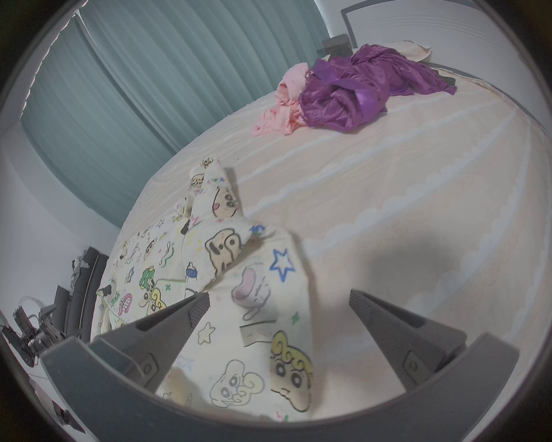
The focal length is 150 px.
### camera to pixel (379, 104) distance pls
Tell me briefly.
The estimated depth of pixel (379, 104) from the camera is 16.6 centimetres.

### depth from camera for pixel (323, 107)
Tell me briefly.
Pixel (323, 107) has a depth from the camera of 20.7 centimetres.

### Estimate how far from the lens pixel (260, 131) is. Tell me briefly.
The distance between the lens and pixel (260, 131) is 32.0 centimetres.

